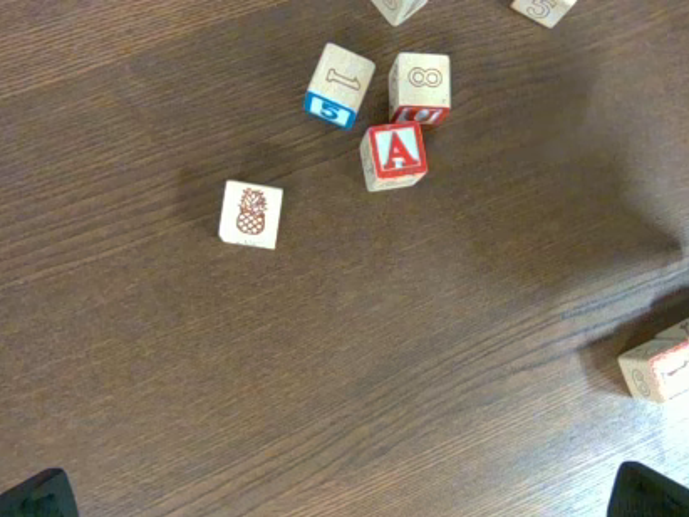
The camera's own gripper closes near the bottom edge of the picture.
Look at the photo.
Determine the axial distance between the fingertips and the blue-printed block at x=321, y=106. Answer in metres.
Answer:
0.258
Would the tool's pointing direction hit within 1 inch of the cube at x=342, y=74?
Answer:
Nope
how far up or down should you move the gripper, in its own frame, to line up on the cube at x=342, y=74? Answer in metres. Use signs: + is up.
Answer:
0.053
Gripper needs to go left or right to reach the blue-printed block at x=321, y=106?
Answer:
left
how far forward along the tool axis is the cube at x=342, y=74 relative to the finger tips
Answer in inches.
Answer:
10.0
